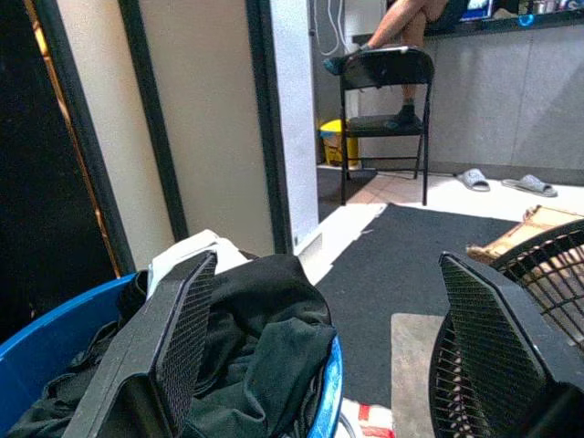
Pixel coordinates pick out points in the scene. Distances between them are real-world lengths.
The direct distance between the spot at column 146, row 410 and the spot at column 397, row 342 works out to 0.960m.
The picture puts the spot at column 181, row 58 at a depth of 0.899m.
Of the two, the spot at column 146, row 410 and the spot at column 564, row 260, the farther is the spot at column 564, row 260.
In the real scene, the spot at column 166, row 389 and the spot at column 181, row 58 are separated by 0.956m, point to point.
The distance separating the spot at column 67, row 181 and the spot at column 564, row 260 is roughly 0.478m.
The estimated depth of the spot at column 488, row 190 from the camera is 1.781m.
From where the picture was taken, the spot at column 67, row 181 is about 0.407m away.
